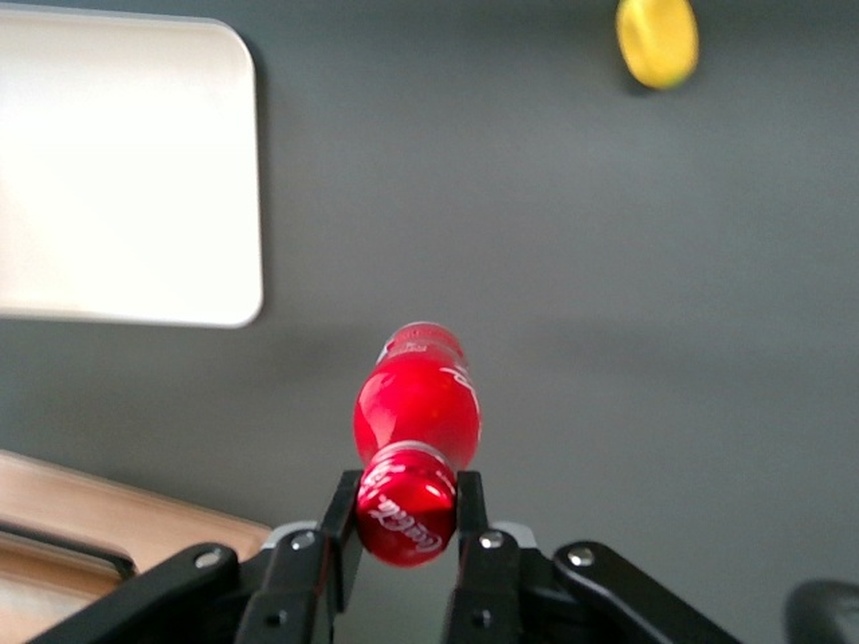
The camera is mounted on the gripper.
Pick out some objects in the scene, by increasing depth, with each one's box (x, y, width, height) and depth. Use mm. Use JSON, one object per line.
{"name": "yellow lemon", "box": [616, 0, 82, 90], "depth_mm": 414}
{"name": "white tray", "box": [0, 3, 262, 324], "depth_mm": 472}

